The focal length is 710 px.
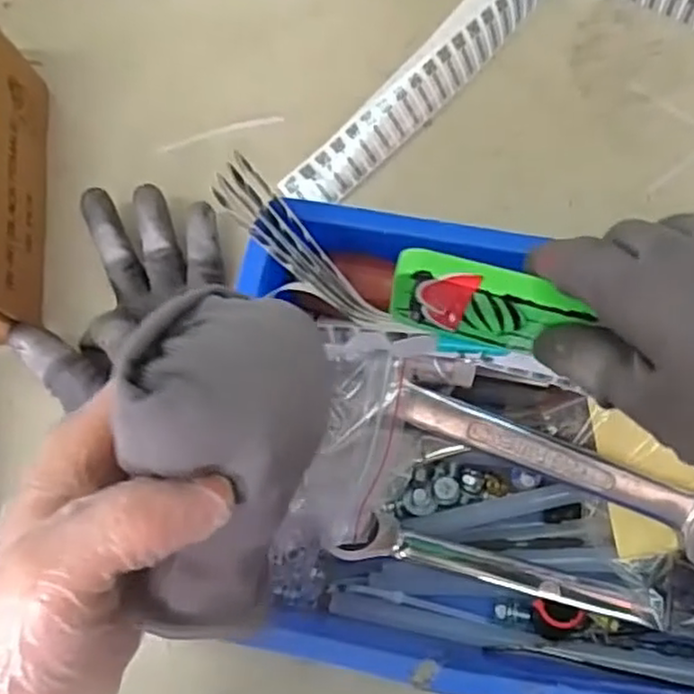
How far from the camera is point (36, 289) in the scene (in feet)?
1.416

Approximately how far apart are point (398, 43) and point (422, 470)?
29.1 centimetres

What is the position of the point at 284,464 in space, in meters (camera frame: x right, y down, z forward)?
(-0.017, 0.034, 0.203)

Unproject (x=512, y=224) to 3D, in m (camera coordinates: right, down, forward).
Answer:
(0.101, -0.073, 0.425)

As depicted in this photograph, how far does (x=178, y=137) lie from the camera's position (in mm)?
477

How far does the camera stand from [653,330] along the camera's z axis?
209 mm

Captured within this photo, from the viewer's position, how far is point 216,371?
188 millimetres

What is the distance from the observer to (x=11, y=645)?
192 mm

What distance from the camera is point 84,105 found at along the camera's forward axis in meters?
0.483

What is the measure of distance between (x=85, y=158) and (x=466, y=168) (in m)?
0.233

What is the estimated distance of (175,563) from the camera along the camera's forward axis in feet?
0.724

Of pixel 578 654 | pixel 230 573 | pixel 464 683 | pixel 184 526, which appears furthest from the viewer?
pixel 578 654

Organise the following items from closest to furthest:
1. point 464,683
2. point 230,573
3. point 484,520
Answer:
point 230,573 → point 464,683 → point 484,520

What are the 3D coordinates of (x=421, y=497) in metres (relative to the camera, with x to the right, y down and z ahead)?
(0.039, 0.079, 0.360)

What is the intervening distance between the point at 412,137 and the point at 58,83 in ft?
0.749

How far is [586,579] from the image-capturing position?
33.8cm

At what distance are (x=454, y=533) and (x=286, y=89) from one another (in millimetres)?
307

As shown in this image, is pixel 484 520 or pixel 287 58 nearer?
pixel 484 520

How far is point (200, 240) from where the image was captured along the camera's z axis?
419mm

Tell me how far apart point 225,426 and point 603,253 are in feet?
0.432

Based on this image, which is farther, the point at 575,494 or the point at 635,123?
the point at 635,123

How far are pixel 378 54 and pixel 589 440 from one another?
0.295m

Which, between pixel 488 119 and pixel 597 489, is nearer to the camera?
pixel 597 489
